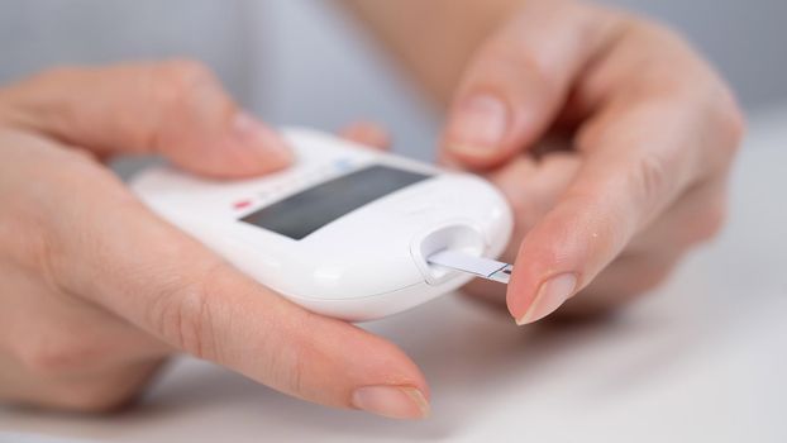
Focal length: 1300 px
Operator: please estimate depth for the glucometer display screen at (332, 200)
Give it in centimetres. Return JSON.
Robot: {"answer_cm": 26.4}
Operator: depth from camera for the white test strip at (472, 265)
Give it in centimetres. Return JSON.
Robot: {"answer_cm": 24.0}
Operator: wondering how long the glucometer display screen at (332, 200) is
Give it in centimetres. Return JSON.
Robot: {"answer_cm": 3.9}
